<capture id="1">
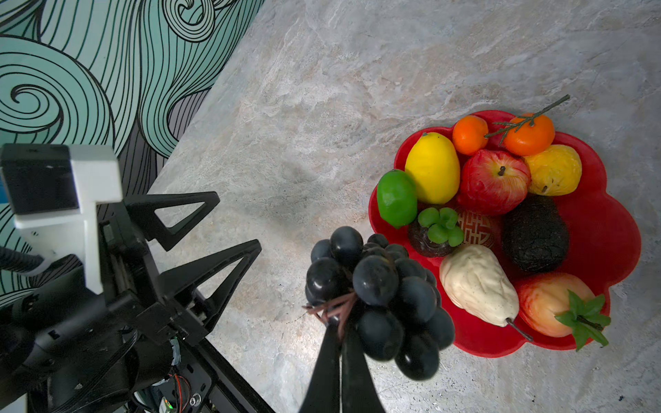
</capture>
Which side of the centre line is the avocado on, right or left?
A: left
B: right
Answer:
B
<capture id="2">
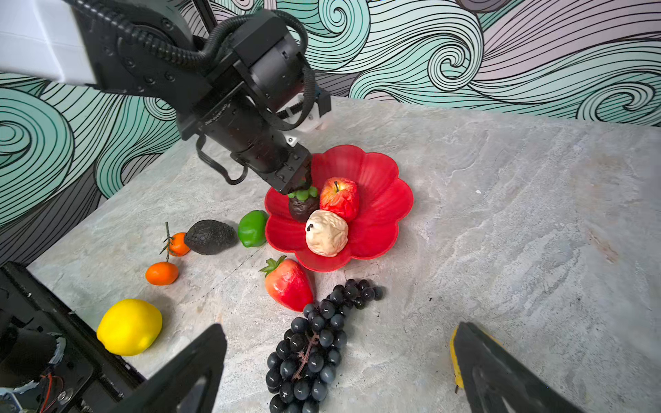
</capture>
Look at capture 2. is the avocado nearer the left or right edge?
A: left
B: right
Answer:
A
